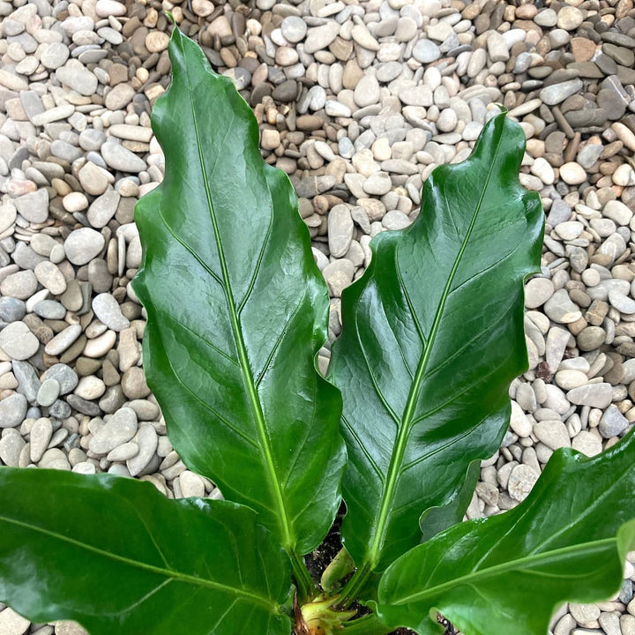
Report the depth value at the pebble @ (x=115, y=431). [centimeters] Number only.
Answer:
73.5
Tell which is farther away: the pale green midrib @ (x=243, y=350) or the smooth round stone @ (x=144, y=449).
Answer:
smooth round stone
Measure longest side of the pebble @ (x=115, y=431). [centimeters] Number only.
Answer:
4.2
